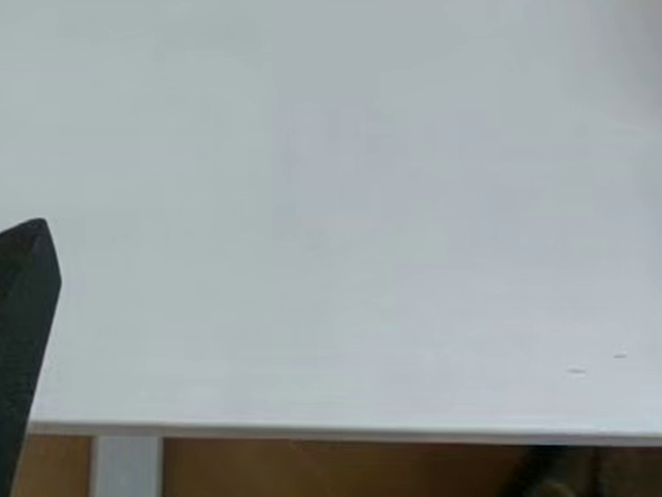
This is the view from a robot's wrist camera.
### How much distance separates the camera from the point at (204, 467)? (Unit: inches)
Around 39.7 in.

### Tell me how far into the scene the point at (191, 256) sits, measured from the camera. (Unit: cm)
Around 37.3 cm.

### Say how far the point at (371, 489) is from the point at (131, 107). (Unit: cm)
Around 68.7 cm.

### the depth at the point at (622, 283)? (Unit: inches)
Around 15.0 in.

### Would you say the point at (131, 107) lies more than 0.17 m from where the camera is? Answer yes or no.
Yes.

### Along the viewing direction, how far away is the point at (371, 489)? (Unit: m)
Around 1.010 m.

